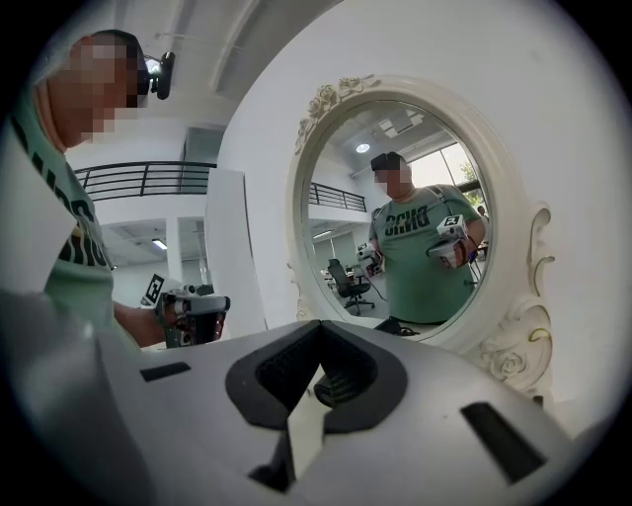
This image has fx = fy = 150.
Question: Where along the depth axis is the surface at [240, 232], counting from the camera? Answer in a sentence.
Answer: In camera coordinates, the surface at [240, 232] has a depth of 916 millimeters.

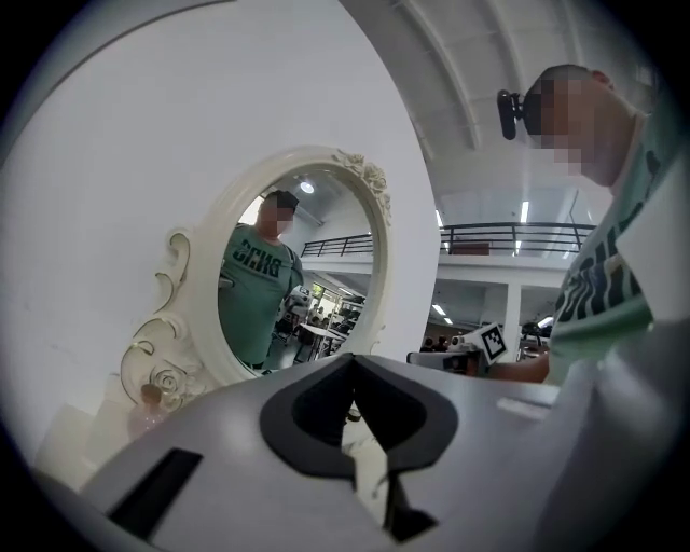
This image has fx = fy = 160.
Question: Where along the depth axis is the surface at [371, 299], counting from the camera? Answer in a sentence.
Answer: In camera coordinates, the surface at [371, 299] has a depth of 551 millimeters.

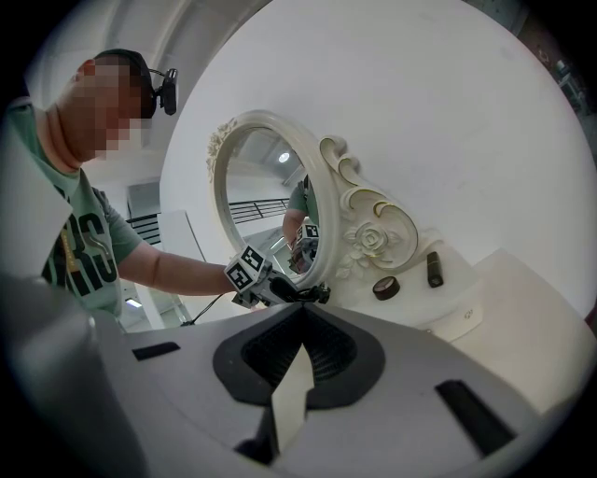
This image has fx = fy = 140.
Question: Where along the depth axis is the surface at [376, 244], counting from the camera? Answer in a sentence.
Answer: In camera coordinates, the surface at [376, 244] has a depth of 250 millimeters.

